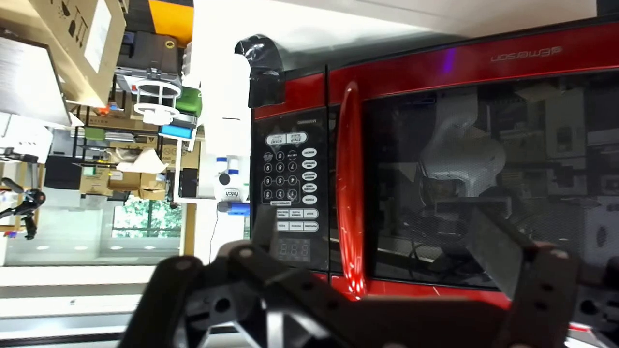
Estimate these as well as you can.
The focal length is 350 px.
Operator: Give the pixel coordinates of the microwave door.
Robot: (x=464, y=168)
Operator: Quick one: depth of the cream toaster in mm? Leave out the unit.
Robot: Not in this picture
